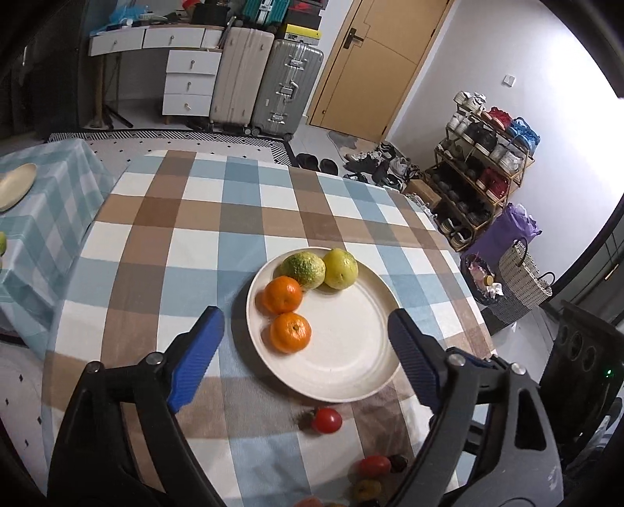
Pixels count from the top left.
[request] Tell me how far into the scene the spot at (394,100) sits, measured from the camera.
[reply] About 220.3 centimetres.
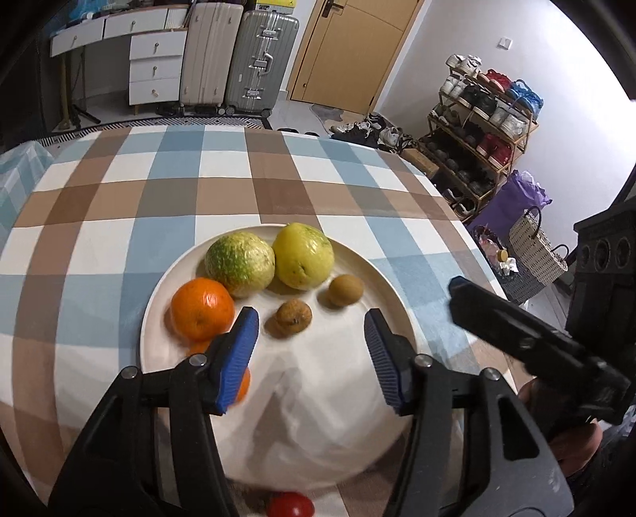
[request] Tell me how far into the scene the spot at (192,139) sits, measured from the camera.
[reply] About 33.4 centimetres.
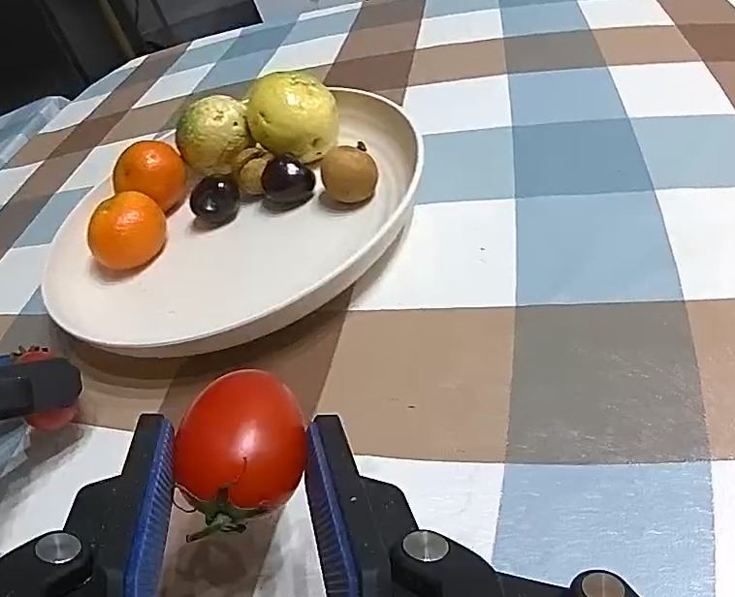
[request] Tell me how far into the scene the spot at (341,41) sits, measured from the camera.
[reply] About 46.7 centimetres.
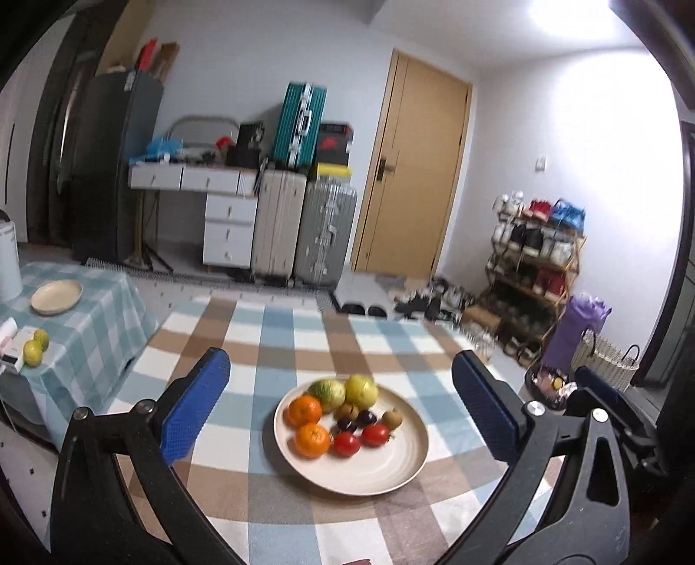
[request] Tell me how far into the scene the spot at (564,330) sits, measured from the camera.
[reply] About 114.8 centimetres.
